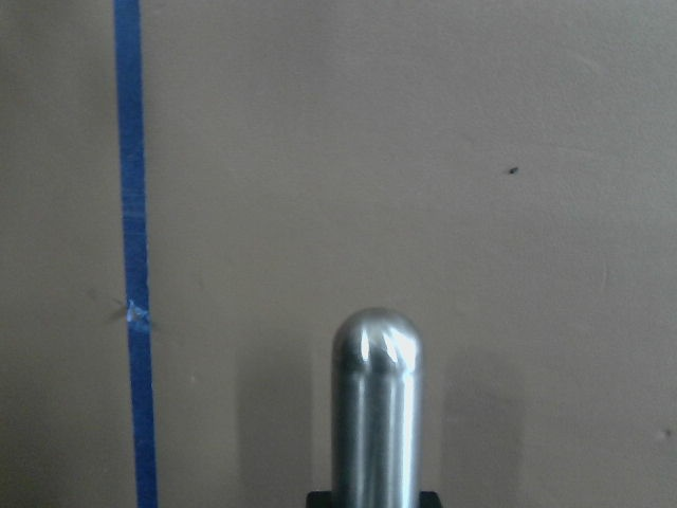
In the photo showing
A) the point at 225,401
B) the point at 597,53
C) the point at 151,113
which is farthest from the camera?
the point at 225,401

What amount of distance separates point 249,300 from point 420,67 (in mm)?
105

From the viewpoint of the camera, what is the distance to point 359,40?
0.164 metres

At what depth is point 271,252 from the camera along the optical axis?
0.185 meters

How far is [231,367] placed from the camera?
0.199 meters

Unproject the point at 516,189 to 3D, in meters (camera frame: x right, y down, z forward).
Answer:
(0.061, -0.023, 0.169)

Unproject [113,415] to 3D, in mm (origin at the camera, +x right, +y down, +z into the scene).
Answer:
(-97, 68, 211)

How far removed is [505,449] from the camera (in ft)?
0.633

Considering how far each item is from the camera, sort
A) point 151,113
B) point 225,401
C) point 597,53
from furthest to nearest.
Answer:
point 225,401 → point 151,113 → point 597,53

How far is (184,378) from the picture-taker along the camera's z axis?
0.203m

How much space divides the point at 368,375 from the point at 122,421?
0.116m

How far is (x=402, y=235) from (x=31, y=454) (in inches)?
7.66

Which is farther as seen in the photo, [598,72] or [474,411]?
[474,411]

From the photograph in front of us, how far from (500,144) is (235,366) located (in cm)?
13.1

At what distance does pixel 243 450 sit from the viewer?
20.8cm

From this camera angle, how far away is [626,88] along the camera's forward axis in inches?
6.21

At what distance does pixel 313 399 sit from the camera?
7.79 inches

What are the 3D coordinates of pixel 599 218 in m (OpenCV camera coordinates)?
(0.089, -0.013, 0.168)

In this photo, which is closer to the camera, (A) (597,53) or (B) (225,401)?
(A) (597,53)

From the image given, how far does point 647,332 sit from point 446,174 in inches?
3.62

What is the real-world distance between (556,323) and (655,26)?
0.101 meters

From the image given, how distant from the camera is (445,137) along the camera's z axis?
16.8 cm

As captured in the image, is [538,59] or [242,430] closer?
[538,59]
